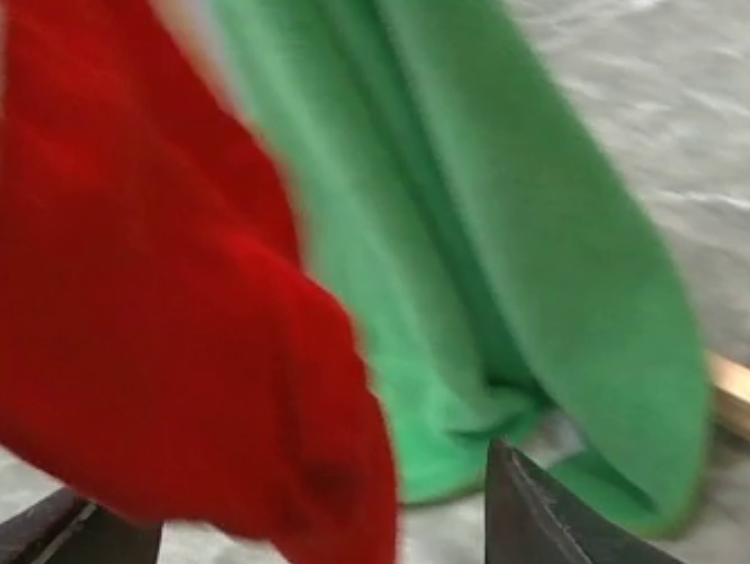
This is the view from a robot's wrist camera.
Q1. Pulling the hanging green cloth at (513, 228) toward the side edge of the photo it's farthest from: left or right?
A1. Left

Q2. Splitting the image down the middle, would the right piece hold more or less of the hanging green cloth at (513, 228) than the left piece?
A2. More

